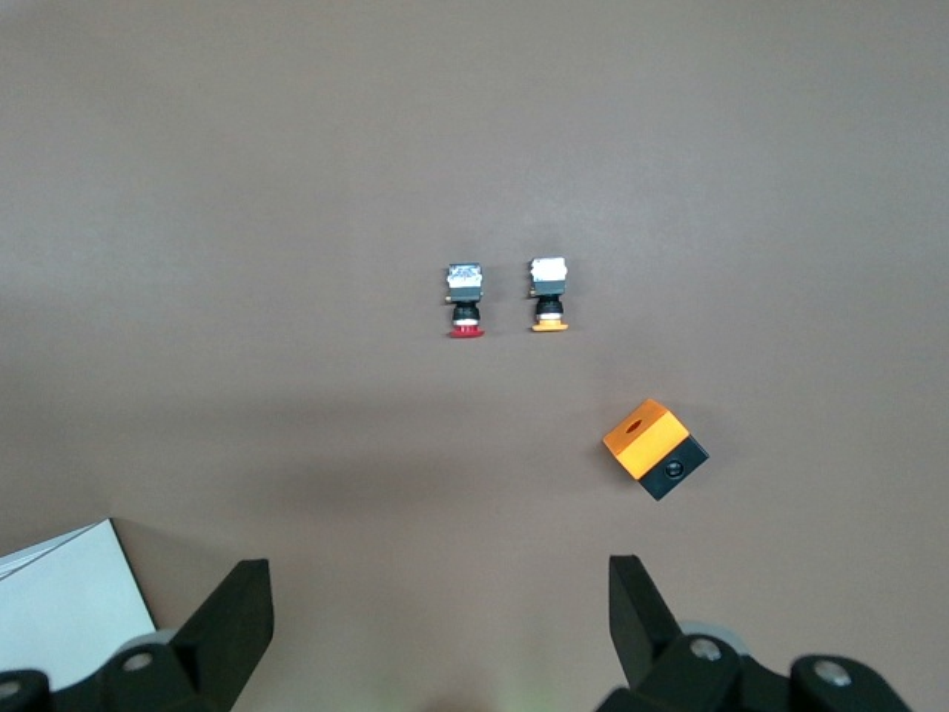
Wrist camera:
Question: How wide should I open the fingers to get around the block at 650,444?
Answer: 8.8 centimeters

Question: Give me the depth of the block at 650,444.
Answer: 57.5 centimeters

